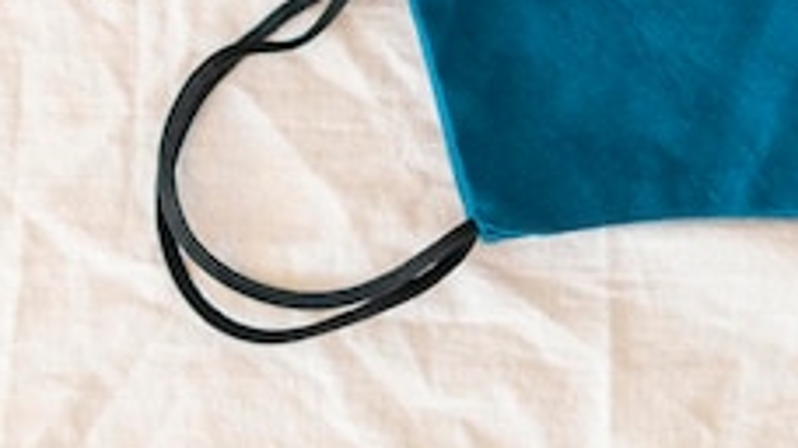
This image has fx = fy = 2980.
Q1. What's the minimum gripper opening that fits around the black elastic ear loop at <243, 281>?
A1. 7.0 centimetres.

